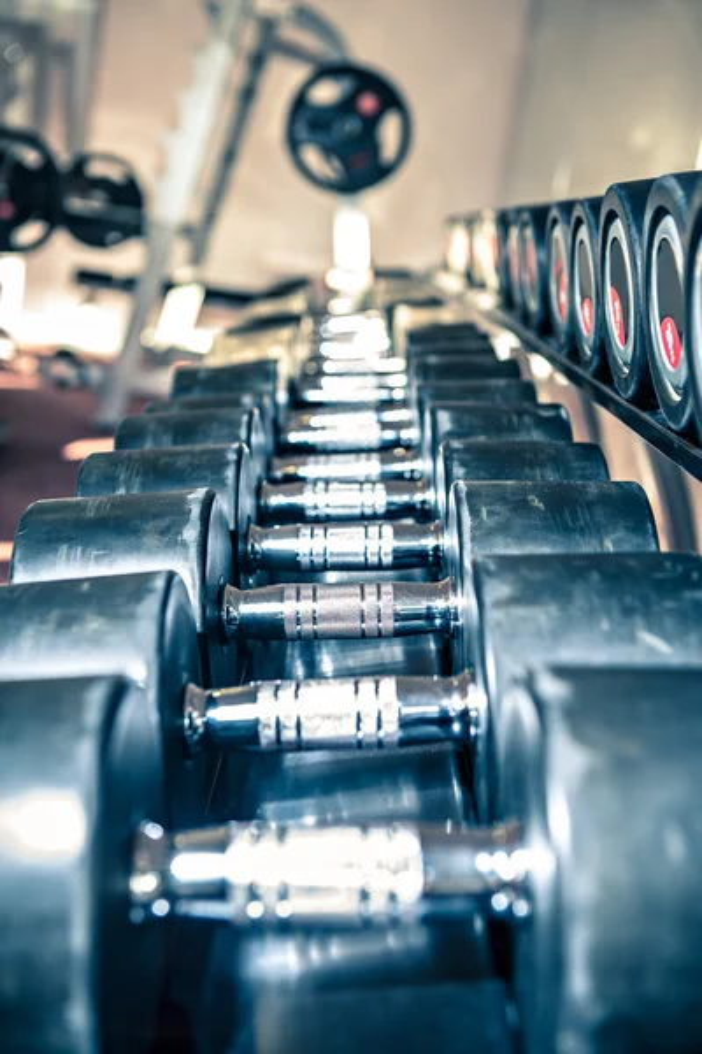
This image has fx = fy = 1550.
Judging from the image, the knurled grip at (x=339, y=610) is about 0.122 meters long.
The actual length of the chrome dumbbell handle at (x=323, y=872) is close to 0.158 meters.
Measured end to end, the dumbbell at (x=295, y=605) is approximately 0.328 meters.
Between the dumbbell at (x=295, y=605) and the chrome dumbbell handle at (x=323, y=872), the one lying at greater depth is the dumbbell.
